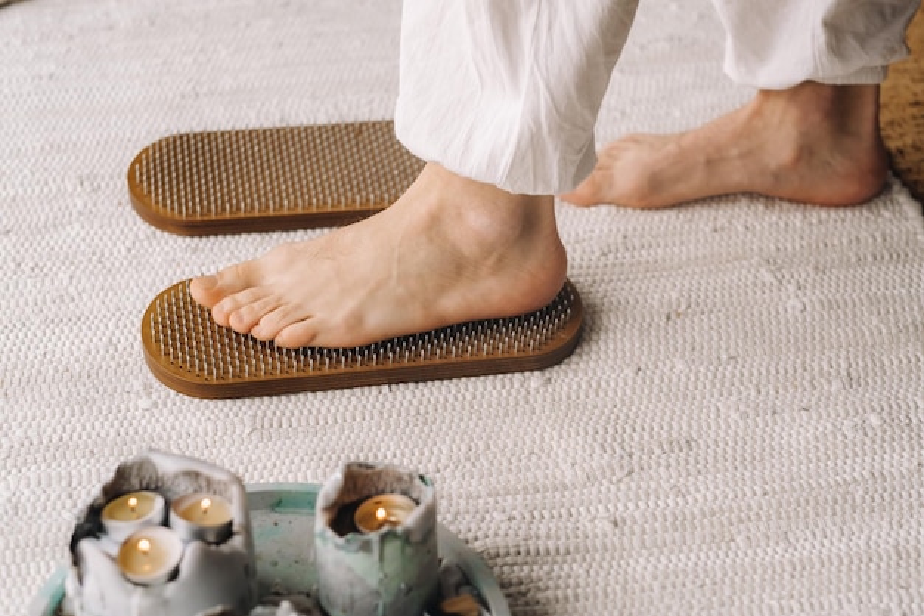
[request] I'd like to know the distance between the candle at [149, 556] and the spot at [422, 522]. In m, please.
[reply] 0.16
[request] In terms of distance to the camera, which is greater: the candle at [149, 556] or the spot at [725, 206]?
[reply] spot at [725, 206]
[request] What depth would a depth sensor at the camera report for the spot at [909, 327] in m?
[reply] 1.42
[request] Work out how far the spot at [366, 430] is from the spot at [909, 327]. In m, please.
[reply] 0.43
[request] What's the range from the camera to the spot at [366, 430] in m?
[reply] 1.32
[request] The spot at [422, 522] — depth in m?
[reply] 1.10
